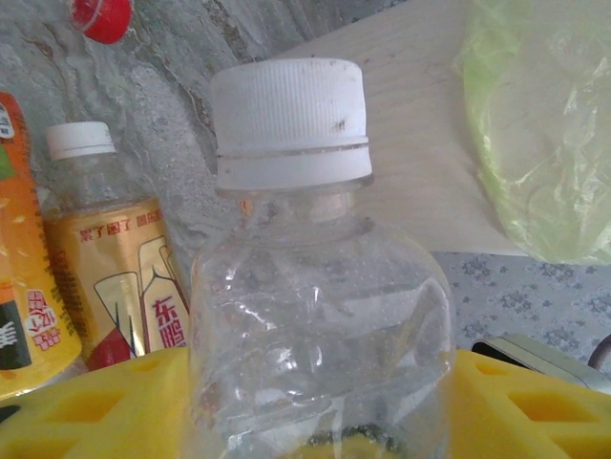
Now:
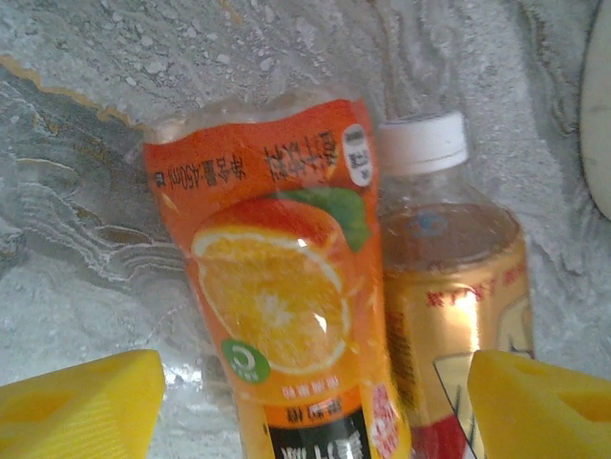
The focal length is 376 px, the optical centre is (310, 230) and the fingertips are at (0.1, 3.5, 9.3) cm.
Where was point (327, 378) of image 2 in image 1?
out of view
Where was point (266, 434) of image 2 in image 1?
out of view
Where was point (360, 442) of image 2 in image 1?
[14, 329]
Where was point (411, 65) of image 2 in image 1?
[90, 105]
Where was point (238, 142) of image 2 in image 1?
out of view
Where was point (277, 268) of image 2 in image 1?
out of view
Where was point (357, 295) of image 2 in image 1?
[2, 211]
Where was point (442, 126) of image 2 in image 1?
[88, 126]
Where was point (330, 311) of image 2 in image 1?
out of view
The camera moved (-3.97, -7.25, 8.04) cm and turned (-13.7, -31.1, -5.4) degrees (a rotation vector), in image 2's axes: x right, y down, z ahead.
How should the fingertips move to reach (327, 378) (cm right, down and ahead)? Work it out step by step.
Same point in image 1: out of view, so can't triangulate
Depth by eye ≈ 10.3 cm
Right of the camera = (x − centre x) × depth / focal length = (327 − 310) × 10.3 / 376 = 0.5 cm
Down from the camera = (y − centre y) × depth / focal length = (378 − 230) × 10.3 / 376 = 4.1 cm
Offset = (right, down, depth) − fingertips = (0.5, 4.1, 10.3) − (0.1, 3.5, 9.3) = (0.4, 0.6, 1.0) cm
If I closed now, would that point be between the fingertips? maybe
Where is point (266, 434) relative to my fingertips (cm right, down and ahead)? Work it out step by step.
Same point in image 1: out of view, so can't triangulate
Depth by eye ≈ 11.1 cm
Right of the camera = (x − centre x) × depth / focal length = (266 − 310) × 11.1 / 376 = -1.3 cm
Down from the camera = (y − centre y) × depth / focal length = (434 − 230) × 11.1 / 376 = 6.0 cm
Offset = (right, down, depth) − fingertips = (-1.3, 6.0, 11.1) − (0.1, 3.5, 9.3) = (-1.4, 2.5, 1.8) cm
If I closed now, would that point be between the fingertips? no
